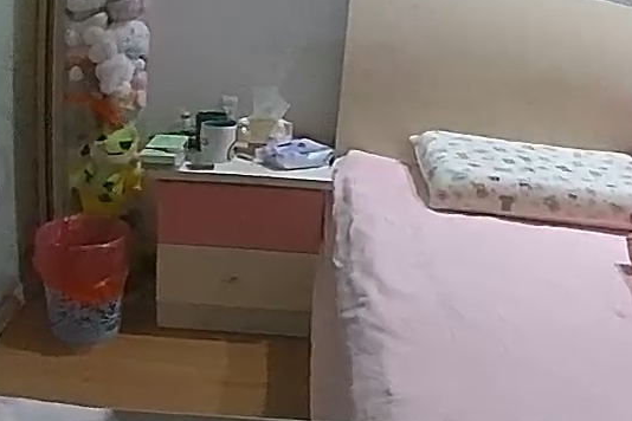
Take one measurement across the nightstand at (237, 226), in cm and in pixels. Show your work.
Real size ≈ 45.4 cm
Edges: (231, 330), (242, 160)
Size in pixels = √((242 - 231)² + (330 - 160)²) = 170 px
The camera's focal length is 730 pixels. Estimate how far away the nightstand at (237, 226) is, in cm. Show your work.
Distance from the camera = focal length × real size / size in pixels = 730 × 45.4 / 170 = 195.0 cm
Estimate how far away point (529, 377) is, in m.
1.029
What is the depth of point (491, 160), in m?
1.758
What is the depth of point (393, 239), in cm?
146.5
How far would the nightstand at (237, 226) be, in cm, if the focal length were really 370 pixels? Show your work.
Distance from the camera = focal length × real size / size in pixels = 370 × 45.4 / 170 = 98.8 cm
